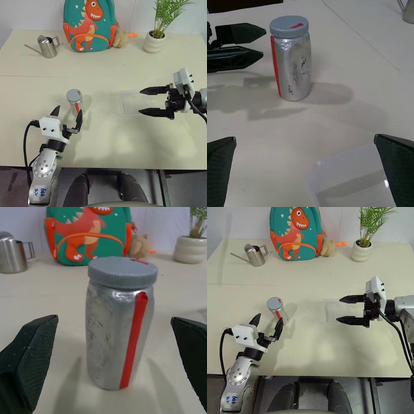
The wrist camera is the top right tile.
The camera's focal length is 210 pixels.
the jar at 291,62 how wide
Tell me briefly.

Looks like 2.2 inches.

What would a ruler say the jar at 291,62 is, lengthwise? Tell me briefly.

Estimated 4.9 inches.

